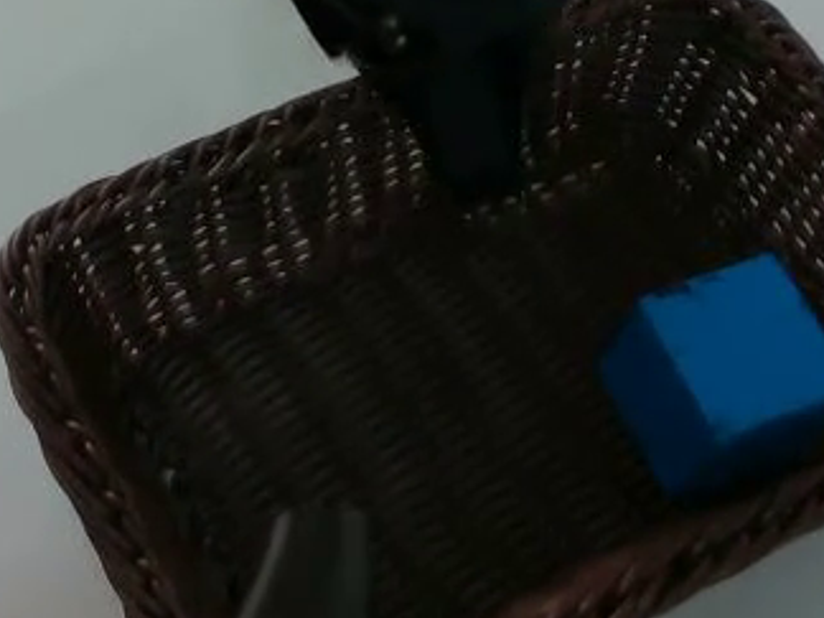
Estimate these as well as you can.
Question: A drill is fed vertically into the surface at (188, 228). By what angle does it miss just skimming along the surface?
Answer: 18°

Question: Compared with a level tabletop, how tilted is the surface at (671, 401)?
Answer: 88°

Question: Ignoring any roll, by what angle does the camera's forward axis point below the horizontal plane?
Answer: 58°

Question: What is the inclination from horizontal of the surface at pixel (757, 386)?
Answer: 4°

